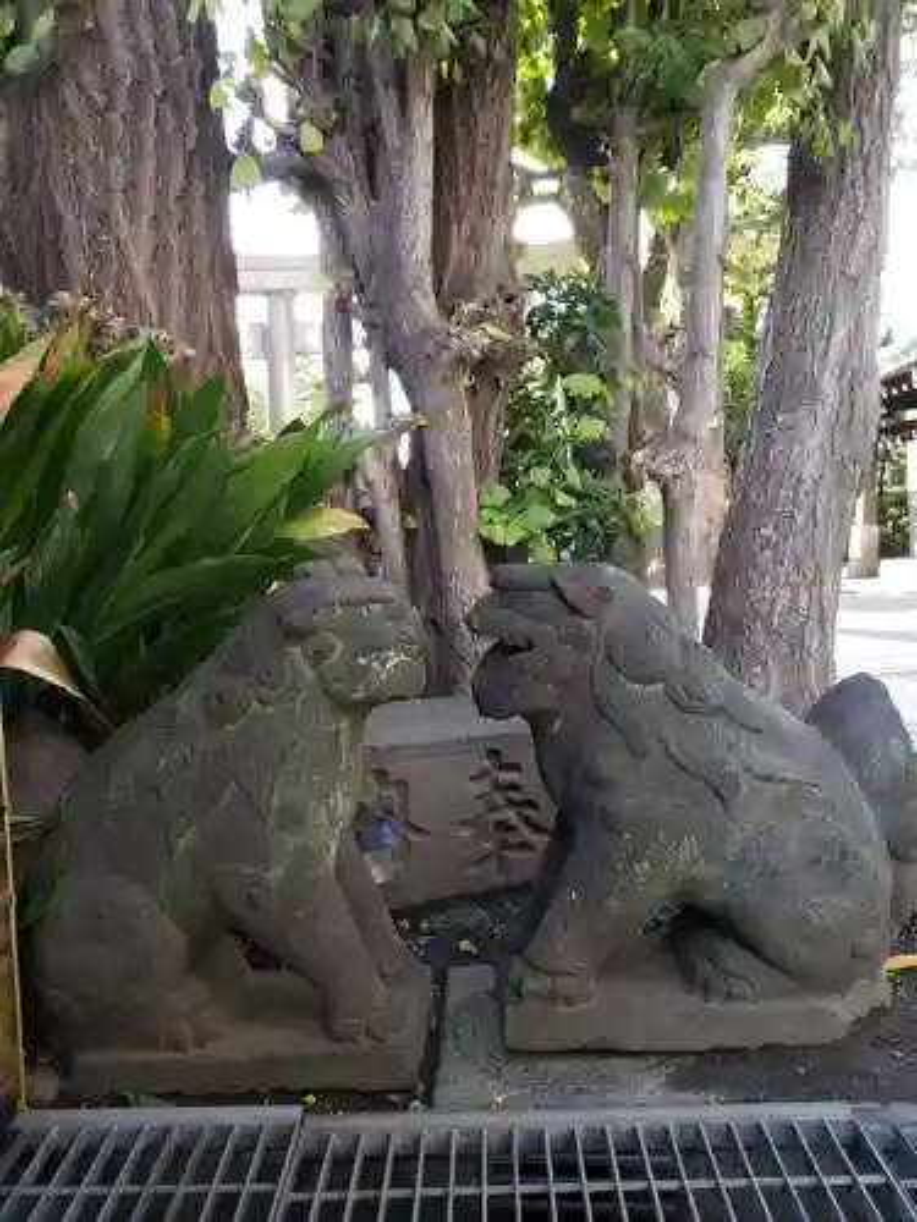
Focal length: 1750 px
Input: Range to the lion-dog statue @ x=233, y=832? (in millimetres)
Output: roughly 2279 mm
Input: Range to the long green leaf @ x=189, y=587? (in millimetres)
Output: roughly 2641 mm
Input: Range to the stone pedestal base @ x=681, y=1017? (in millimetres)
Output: roughly 2342 mm
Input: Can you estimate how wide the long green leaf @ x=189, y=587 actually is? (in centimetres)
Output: roughly 6.5 cm
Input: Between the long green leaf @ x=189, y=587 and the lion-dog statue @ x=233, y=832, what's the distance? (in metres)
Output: roughly 0.498 m
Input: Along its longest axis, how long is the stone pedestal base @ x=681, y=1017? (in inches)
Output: roughly 20.2 in
